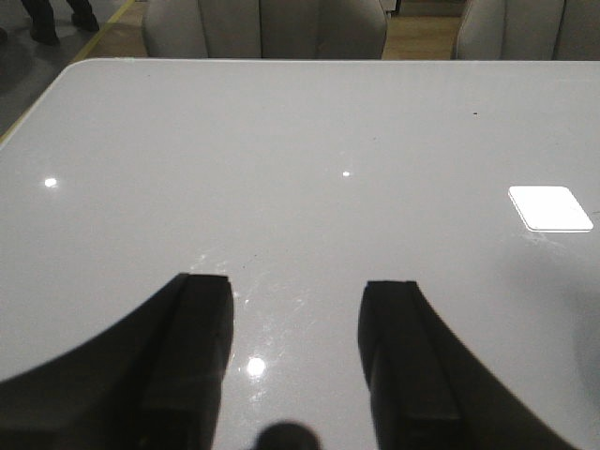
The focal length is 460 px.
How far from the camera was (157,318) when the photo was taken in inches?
3.64

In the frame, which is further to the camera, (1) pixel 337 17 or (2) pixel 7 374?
(1) pixel 337 17

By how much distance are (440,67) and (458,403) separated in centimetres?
79.8

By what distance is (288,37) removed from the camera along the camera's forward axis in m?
1.01

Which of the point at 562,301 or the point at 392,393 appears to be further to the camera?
the point at 562,301

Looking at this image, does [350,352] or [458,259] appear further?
[458,259]

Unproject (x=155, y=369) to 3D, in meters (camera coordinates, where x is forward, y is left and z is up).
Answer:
(0.083, 0.026, -0.030)

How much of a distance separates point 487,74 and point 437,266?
1.554 feet

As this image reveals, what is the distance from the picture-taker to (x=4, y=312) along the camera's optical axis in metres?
0.39

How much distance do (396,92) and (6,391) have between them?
708 mm

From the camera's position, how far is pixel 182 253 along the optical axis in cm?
44.5

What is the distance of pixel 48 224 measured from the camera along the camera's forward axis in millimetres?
476

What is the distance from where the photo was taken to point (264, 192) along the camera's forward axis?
521 millimetres

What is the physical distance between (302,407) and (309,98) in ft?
1.57

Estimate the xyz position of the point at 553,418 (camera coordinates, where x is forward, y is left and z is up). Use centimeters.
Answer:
(32.7, -17.8, -15.1)

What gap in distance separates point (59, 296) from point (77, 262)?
0.137 ft

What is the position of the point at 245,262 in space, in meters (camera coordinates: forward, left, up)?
(0.438, 0.053, -0.055)

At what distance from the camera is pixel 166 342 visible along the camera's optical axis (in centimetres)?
9.0

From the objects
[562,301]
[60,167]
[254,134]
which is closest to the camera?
[562,301]

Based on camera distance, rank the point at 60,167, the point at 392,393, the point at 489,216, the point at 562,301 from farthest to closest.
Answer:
the point at 60,167 > the point at 489,216 > the point at 562,301 > the point at 392,393

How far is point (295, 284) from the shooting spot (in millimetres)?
417

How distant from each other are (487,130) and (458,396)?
617 millimetres

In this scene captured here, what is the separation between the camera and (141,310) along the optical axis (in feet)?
0.31
